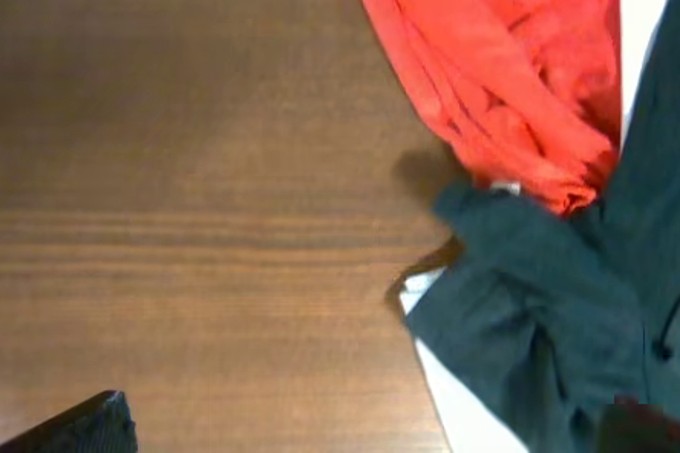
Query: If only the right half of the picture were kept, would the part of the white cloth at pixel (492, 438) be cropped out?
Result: no
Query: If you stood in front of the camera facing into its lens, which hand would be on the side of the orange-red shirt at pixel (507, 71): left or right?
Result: left
